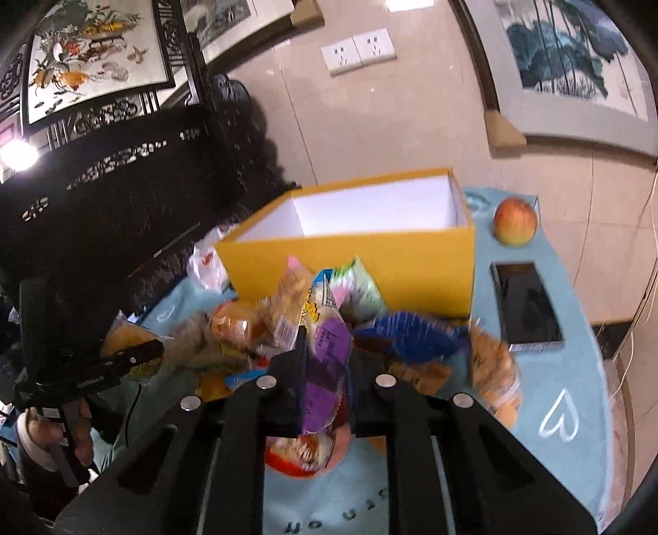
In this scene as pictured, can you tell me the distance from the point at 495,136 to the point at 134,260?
808mm

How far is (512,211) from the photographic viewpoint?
0.298m

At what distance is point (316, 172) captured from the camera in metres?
0.670

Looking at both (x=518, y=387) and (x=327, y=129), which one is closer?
(x=518, y=387)

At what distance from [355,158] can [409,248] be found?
0.470 meters

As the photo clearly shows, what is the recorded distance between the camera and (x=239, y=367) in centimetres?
23.8

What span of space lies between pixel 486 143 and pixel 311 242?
0.507 m

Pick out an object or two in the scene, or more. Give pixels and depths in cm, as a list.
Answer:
- dark carved cabinet (123, 173): 37.6 cm
- black phone (527, 307): 21.9 cm
- apple (516, 220): 29.4 cm
- open yellow box (411, 271): 23.2 cm

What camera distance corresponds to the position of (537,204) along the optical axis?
0.402 m

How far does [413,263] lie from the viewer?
8.89 inches

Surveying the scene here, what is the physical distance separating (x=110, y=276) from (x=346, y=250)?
45.7cm

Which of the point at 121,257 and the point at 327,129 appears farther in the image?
the point at 327,129

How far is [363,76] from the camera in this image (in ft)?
1.536

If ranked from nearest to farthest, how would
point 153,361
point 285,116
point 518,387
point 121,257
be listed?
point 518,387, point 153,361, point 121,257, point 285,116

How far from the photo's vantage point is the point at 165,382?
0.938 feet

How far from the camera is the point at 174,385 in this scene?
0.279 metres

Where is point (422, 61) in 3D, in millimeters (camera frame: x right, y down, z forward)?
(216, -466, 395)

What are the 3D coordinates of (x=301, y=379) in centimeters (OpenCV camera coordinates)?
(-0.8, 3.5, 7.5)
